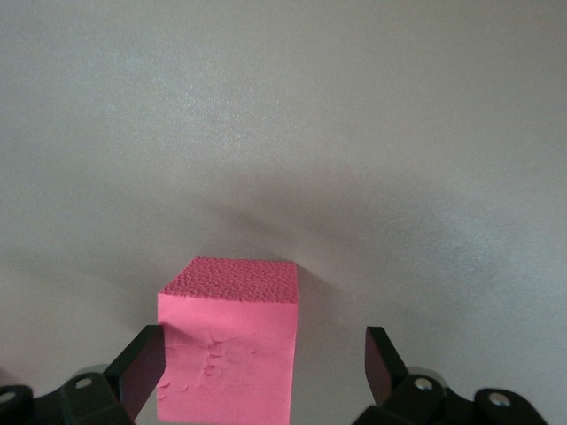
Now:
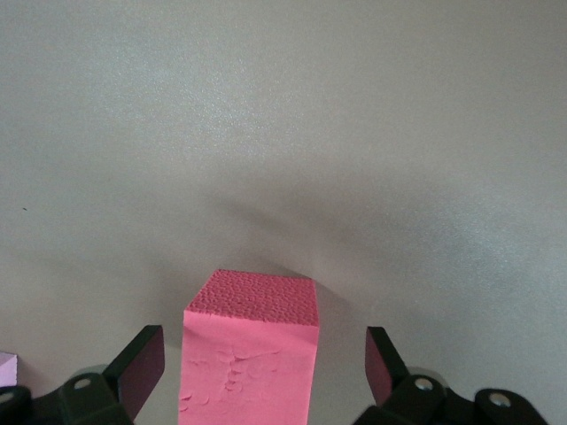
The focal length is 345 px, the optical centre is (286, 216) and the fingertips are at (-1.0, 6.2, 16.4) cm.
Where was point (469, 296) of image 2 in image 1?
[450, 282]
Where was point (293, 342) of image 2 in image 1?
[272, 321]
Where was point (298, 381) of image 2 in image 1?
[279, 362]
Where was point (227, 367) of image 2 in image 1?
[205, 350]
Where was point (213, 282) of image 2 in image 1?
[191, 268]
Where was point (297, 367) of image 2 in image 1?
[278, 347]
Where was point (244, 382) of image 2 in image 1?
[224, 365]
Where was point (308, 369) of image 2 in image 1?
[289, 349]
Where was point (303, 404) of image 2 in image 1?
[285, 386]
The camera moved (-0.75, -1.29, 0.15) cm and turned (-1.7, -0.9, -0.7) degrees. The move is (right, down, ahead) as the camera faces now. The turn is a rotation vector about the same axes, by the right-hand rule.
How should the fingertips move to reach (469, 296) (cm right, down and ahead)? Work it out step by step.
Same point in image 1: (450, 282)
Lens distortion: small
With the camera's turn undone = (450, 282) rotated by (1.7, 0.9, 0.7) degrees = (455, 274)
Parallax in y = 274 - 296 = -22 px
Pixels from centre = 274 - 216 = 58 px
Depth = (focal length * move down - pixels from centre * move ahead) / parallax = (345 * (-1.29) - 58 * 0.15) / (-22) = (-445.05 - 8.7) / (-22) = -453.75 / (-22) = 20.6 cm
Right of the camera = (x - centre x) * depth / focal length = (469 - 286) * 20.6 / 345 = 10.9 cm
Down from the camera = (y - centre y) * depth / focal length = (296 - 216) * 20.6 / 345 = 4.8 cm
Offset = (right, down, depth) - fingertips = (10.9, 4.8, 20.6) - (-1.0, 6.2, 16.4) = (11.9, -1.4, 4.2) cm
Would closing now pinch that exact spot? no
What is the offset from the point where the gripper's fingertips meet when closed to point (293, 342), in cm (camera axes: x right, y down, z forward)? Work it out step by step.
Same point in image 1: (272, 321)
Lens distortion: small
With the camera's turn undone = (272, 321) rotated by (1.7, 0.9, 0.7) degrees = (276, 310)
Parallax in y = 310 - 342 = -32 px
Pixels from centre = 310 - 216 = 94 px
Depth = (focal length * move down - pixels from centre * move ahead) / parallax = (345 * (-1.29) - 94 * 0.15) / (-32) = (-445.05 - 14.1) / (-32) = -459.15 / (-32) = 14.3 cm
Right of the camera = (x - centre x) * depth / focal length = (293 - 286) * 14.3 / 345 = 0.3 cm
Down from the camera = (y - centre y) * depth / focal length = (342 - 216) * 14.3 / 345 = 5.2 cm
Offset = (right, down, depth) - fingertips = (0.3, 5.2, 14.3) - (-1.0, 6.2, 16.4) = (1.3, -1.0, -2.1) cm
Would closing now pinch that exact spot? maybe
